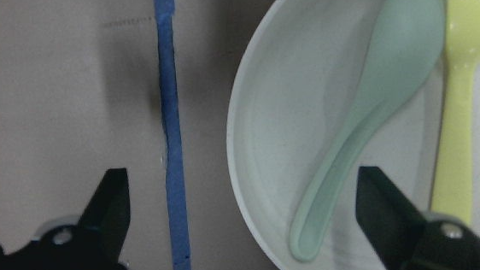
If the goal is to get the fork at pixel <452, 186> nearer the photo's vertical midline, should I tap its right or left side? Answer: right
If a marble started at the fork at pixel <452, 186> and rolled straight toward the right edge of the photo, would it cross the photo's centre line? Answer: no
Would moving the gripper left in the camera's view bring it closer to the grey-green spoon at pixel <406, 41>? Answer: no
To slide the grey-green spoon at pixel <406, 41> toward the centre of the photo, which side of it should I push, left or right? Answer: right
